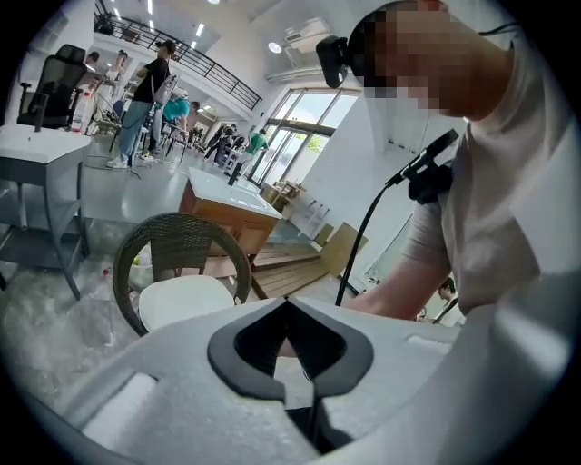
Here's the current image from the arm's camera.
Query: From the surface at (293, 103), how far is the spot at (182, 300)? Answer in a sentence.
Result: As the crow flies, the surface at (293, 103) to the spot at (182, 300) is 21.5 ft.
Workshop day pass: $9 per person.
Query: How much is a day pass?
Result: $9 per person
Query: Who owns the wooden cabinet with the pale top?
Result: I can't tell from the photo who owns the cabinet.
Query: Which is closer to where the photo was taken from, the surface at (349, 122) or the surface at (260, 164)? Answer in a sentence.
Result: Depth-wise, of the surface at (349, 122) and the surface at (260, 164), the nearer is the surface at (349, 122).
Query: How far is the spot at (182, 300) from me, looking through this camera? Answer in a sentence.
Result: In camera coordinates, the spot at (182, 300) has a depth of 1.5 ft.
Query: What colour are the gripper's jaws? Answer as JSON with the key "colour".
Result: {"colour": "black"}
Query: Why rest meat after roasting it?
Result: Resting helps the meat keep its juices when it is cut.
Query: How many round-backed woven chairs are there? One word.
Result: One
